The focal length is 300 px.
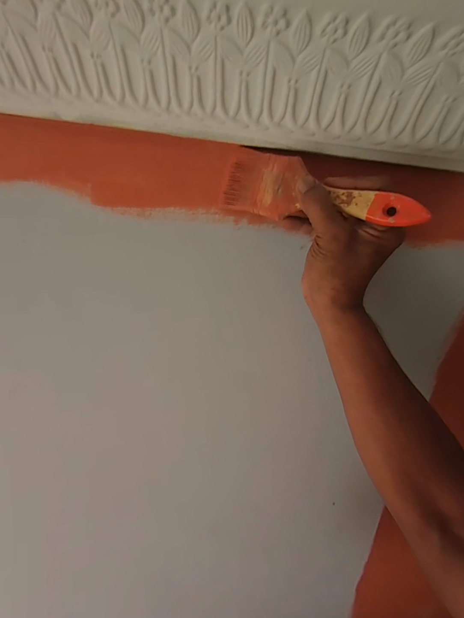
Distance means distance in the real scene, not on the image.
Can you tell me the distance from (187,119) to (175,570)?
830 mm

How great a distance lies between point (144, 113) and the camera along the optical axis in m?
0.313

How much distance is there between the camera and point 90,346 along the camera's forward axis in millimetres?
645

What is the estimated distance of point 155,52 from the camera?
270mm

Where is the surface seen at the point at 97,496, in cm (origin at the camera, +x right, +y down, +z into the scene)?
(-28.7, 40.2, 63.5)

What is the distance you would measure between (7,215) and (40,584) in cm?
73.7

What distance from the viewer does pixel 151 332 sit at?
2.139 ft

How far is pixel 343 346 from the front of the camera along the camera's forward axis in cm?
29.5

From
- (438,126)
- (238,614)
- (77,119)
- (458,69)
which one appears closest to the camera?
(458,69)

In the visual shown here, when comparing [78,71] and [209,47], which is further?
[78,71]

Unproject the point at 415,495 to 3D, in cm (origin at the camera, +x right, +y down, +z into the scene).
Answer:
(17.3, 17.6, 28.0)

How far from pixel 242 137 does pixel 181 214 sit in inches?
4.26

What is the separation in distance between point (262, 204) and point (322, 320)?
0.138 meters

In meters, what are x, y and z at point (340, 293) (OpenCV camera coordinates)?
(0.101, -0.015, 0.277)

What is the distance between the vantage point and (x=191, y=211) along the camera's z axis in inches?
14.06

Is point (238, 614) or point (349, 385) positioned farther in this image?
point (238, 614)

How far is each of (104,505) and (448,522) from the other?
64.2 centimetres

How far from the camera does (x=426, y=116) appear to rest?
0.278m

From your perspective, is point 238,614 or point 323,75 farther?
point 238,614

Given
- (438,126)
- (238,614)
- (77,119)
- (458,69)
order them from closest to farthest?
(458,69) → (438,126) → (77,119) → (238,614)

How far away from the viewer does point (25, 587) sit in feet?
1.993

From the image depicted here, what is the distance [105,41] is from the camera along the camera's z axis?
26.9 cm

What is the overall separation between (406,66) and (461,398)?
0.786 m
